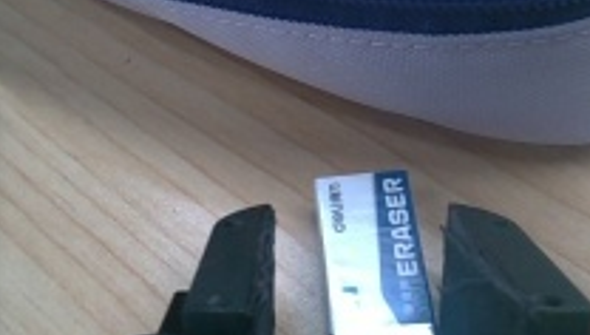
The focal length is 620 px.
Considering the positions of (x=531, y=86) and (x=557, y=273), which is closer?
(x=557, y=273)

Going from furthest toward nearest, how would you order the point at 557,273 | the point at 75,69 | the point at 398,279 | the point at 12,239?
the point at 75,69
the point at 12,239
the point at 398,279
the point at 557,273

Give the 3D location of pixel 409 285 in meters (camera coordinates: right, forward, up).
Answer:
(0.019, 0.101, -0.020)

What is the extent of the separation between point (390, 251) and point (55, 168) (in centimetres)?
7.7

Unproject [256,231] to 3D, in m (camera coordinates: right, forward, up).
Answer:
(-0.005, 0.089, -0.009)

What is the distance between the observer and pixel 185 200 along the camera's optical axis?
129 mm

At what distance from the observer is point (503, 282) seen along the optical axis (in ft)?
0.236

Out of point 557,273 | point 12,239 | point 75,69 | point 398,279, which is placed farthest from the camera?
point 75,69

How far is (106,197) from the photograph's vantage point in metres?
0.131

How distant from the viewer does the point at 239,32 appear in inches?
4.50

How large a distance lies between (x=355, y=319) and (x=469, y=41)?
4.7cm

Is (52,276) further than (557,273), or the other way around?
(52,276)

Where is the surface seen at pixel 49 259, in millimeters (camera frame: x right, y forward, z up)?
(-49, 123, -19)

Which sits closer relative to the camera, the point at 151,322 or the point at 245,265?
the point at 245,265

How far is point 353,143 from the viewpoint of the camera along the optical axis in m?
0.133

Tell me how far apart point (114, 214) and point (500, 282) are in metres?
0.083

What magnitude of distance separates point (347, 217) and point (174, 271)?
3.6 cm

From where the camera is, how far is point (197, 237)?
12.3cm

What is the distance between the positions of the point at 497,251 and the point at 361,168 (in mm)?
53

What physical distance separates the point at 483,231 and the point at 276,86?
7.3 centimetres

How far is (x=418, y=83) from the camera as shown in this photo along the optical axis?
0.109 meters

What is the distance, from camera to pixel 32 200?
132mm

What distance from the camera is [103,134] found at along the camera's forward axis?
0.463 feet
